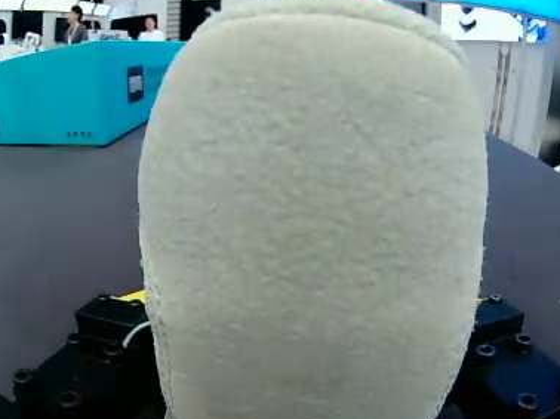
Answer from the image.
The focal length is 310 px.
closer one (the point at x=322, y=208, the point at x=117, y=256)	The point at x=322, y=208
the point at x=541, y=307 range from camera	130 mm
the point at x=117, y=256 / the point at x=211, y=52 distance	172 mm
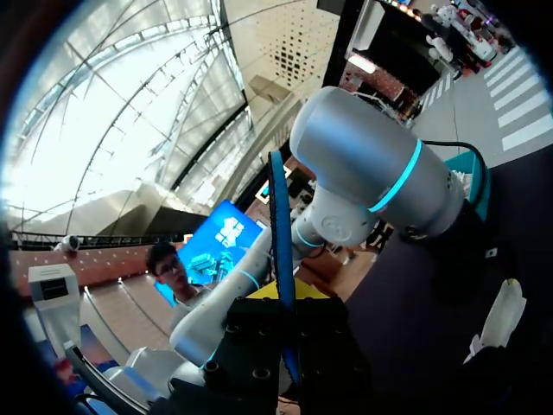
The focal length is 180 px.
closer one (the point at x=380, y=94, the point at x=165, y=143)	The point at x=165, y=143
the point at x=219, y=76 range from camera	4058 mm
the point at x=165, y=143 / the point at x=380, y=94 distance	7145 mm
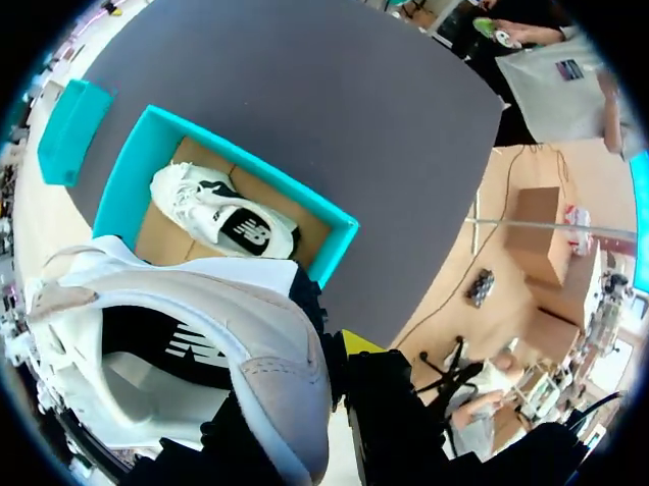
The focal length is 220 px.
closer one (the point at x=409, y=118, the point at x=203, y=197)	The point at x=203, y=197
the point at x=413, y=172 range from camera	384 mm
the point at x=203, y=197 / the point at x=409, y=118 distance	413 mm
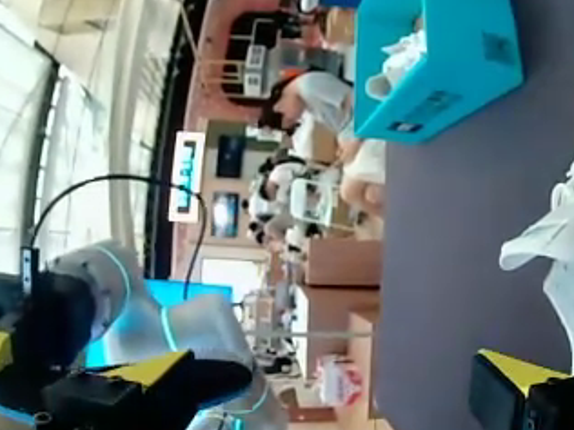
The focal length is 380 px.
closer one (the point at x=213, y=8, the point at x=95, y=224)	The point at x=95, y=224
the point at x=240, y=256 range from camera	6844 mm
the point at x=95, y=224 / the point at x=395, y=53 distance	6175 mm
